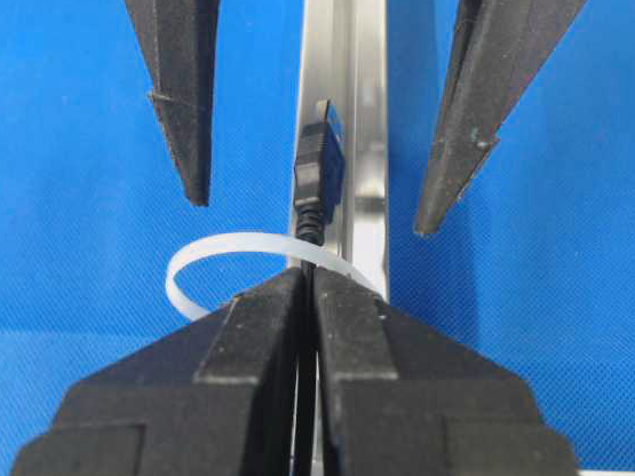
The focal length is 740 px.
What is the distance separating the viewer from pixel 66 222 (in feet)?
0.825

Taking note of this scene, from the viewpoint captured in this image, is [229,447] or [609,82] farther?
[609,82]

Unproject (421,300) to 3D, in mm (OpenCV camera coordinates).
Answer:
(33, 20, 233)

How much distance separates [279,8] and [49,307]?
155 millimetres

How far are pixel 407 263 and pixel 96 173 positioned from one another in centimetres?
11.4

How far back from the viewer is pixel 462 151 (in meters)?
0.123

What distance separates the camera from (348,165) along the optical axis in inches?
9.21

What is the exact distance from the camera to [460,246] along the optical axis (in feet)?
0.802

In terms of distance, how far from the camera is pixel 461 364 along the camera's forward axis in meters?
0.087

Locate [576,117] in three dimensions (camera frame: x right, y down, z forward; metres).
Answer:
(0.095, -0.044, 0.275)

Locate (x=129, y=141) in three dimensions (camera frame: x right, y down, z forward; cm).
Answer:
(-6.8, -3.5, 27.1)

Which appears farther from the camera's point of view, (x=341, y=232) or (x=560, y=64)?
(x=560, y=64)

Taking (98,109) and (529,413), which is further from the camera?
(98,109)

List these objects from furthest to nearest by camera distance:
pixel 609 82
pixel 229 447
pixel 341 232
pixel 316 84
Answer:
pixel 609 82 > pixel 316 84 > pixel 341 232 > pixel 229 447

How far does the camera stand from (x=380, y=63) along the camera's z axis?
25.6 centimetres

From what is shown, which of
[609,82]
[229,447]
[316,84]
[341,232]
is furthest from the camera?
[609,82]

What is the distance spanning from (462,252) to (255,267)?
6.8cm

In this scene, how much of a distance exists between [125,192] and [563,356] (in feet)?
0.504

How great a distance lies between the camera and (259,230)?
249 mm

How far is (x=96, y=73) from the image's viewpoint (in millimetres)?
290

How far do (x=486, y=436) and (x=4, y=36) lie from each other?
29.1 centimetres

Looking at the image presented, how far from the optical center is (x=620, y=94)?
28.1 cm

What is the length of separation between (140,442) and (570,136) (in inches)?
9.25
